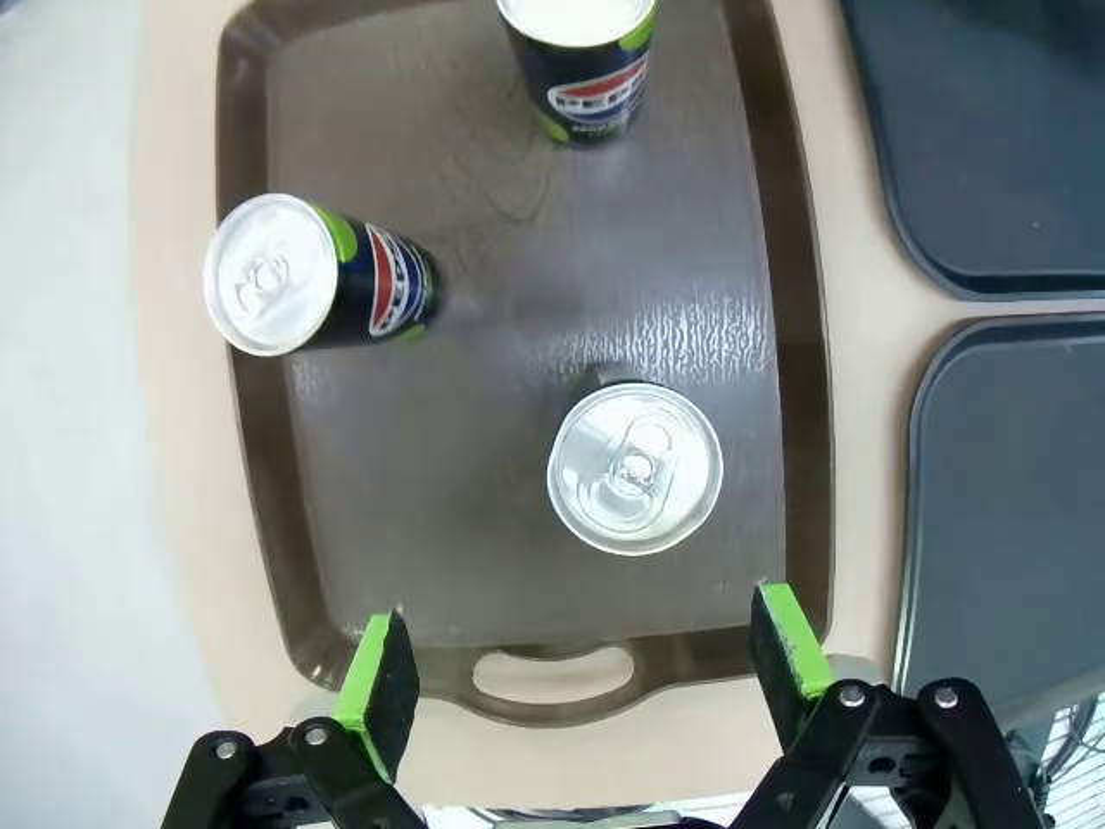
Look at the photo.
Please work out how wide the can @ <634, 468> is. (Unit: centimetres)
5.1 cm.
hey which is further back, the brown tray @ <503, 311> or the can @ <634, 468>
The brown tray.
